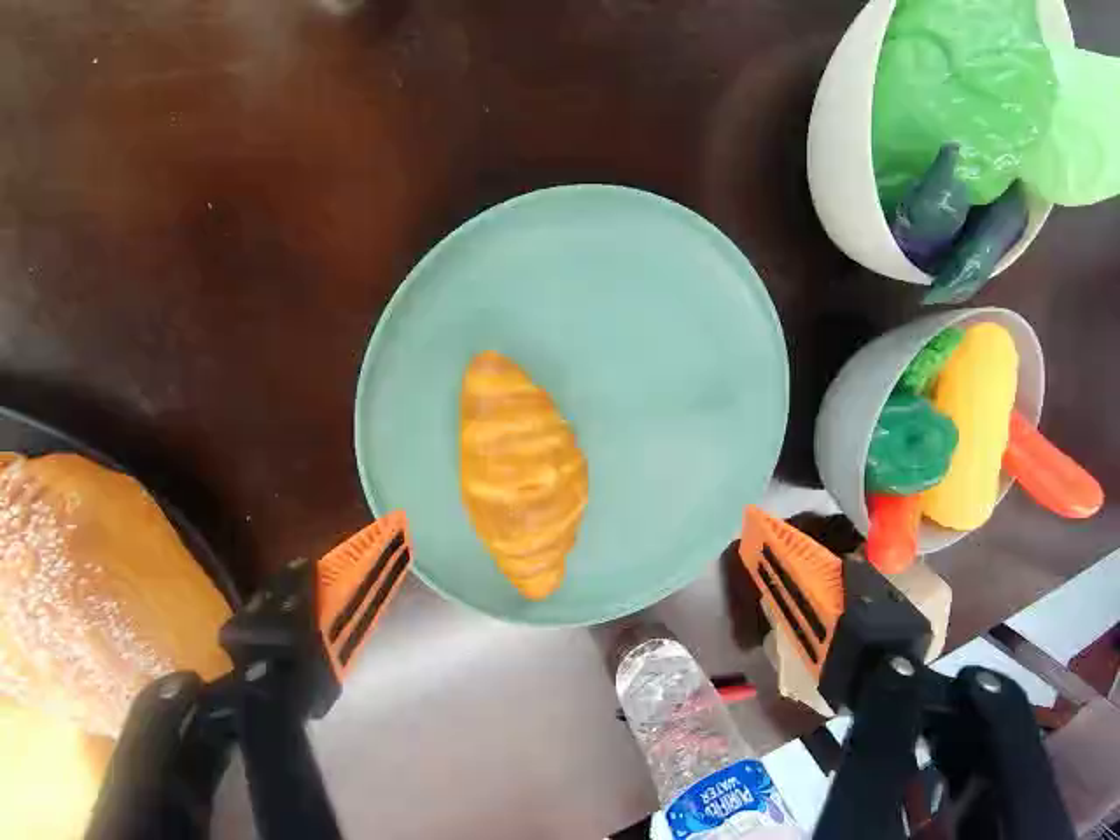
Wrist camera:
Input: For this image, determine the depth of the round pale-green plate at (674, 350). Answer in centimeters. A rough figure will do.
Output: ~25 centimeters
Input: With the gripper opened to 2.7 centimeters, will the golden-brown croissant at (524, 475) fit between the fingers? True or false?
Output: false
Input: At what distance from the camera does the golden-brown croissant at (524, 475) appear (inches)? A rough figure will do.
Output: ~8 inches
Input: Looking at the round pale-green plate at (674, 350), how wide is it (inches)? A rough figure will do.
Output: ~10 inches
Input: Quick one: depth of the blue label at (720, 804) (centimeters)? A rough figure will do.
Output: ~21 centimeters
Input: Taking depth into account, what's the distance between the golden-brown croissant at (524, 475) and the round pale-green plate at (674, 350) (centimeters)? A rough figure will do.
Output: ~12 centimeters
